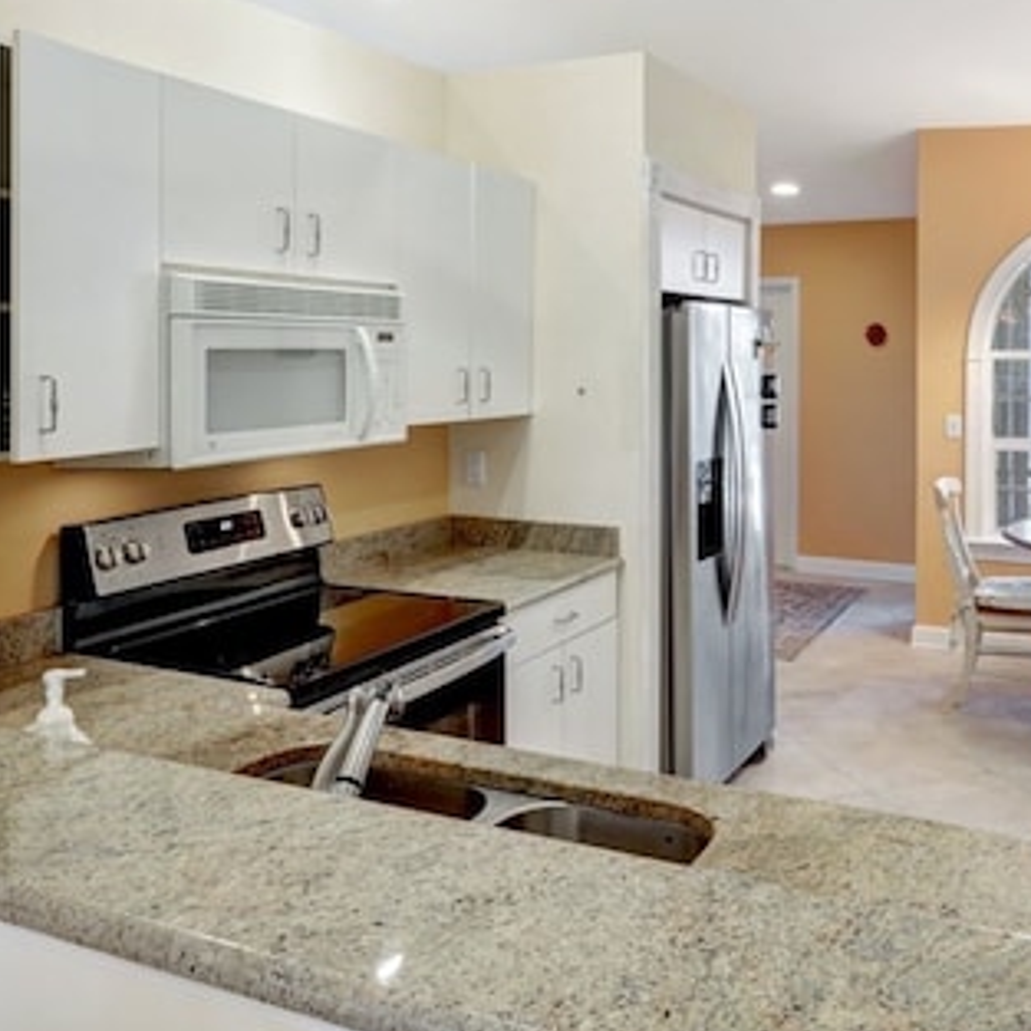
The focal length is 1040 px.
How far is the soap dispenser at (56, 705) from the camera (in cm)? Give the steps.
Edge pixels: (58, 667), (58, 742)
Physical size ≈ 10.1 cm
Size in the image = 742 - 667 = 75 px
Distance from the camera = focal length · physical size / size in the image = 1040 · 10.1 / 75 = 140.1 cm
